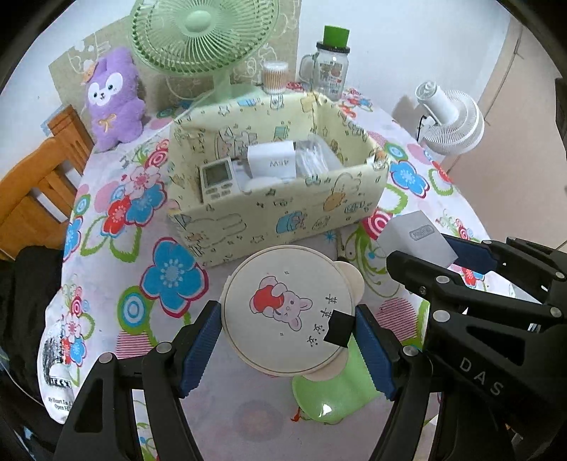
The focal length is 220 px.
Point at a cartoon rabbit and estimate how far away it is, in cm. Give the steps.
Location: (272, 300)
Edge pixels: (256, 291), (300, 313)
Apparent size = √((300 - 256)² + (313 - 291)²) = 49 px
Physical size ≈ 2.7 cm
Depth = focal length · physical size / apparent size = 220 · 2.7 / 49 = 12.1 cm
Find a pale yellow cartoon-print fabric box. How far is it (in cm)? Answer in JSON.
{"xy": [241, 225], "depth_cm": 17.4}
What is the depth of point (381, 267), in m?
0.238
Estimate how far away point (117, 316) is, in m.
0.192
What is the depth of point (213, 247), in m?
0.189
